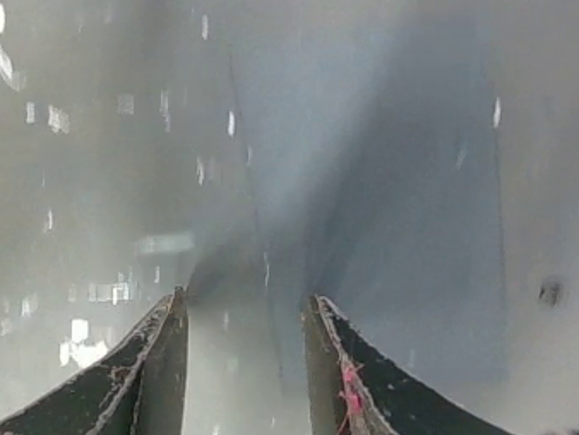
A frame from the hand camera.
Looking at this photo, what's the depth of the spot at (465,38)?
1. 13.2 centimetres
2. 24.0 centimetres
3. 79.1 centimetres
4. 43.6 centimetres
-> 1. 13.2 centimetres
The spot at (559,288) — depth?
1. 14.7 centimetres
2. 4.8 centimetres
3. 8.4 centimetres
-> 1. 14.7 centimetres
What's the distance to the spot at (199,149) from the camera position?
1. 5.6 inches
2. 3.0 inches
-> 1. 5.6 inches
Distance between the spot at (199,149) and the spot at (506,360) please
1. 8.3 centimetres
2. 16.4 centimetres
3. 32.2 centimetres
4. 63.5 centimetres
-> 1. 8.3 centimetres
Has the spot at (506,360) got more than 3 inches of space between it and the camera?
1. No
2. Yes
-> 2. Yes
